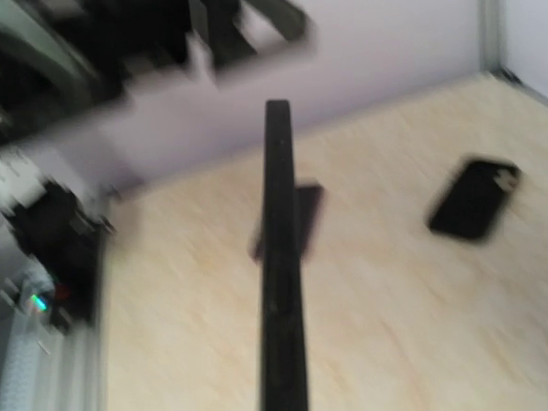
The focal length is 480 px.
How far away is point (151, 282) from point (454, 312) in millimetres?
363

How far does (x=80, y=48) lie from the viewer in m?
0.209

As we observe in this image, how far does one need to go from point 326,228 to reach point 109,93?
0.413 metres

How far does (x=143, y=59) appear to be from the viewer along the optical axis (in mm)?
233

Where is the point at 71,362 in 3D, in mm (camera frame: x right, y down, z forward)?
(-232, 180, 510)

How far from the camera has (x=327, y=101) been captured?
828 mm

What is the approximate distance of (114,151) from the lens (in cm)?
78.3

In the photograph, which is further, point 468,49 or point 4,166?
point 468,49

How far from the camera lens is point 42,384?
49.2 cm

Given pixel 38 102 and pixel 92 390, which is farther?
pixel 92 390

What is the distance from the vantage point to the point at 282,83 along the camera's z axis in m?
0.789

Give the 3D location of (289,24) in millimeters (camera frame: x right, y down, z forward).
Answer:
(7, -76, 194)

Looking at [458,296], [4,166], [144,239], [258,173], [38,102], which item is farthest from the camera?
[258,173]

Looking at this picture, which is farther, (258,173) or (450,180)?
(258,173)

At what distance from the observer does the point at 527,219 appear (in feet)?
1.695

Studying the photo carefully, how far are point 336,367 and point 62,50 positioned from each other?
1.242ft

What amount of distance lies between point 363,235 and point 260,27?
379mm

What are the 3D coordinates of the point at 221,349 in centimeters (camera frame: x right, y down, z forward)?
(-5.4, 14.9, 48.4)

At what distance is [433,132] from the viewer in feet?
2.315

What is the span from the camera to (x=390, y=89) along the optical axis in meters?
0.843

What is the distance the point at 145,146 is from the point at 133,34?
58.8 centimetres

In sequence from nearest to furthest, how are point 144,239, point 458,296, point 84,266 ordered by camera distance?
1. point 458,296
2. point 84,266
3. point 144,239

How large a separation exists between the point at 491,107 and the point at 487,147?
0.121m
